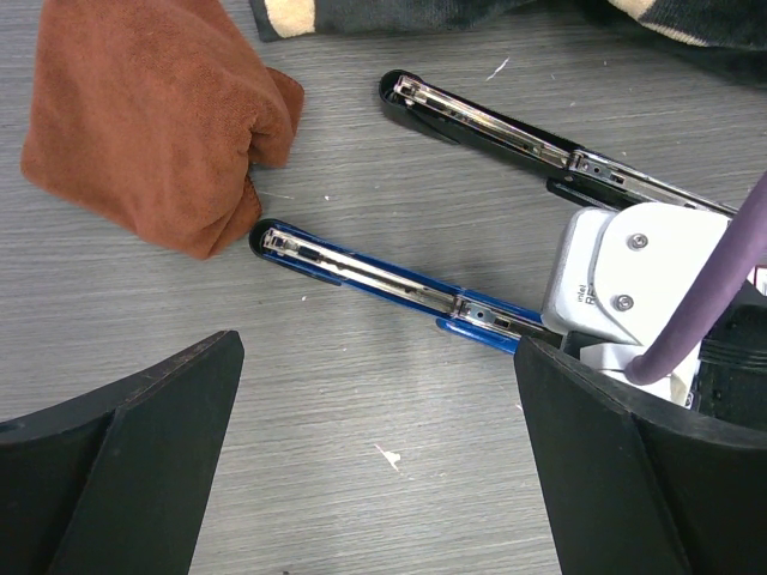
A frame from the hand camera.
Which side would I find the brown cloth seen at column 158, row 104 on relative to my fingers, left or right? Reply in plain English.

From what I can see, left.

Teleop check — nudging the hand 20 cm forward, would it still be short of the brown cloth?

no

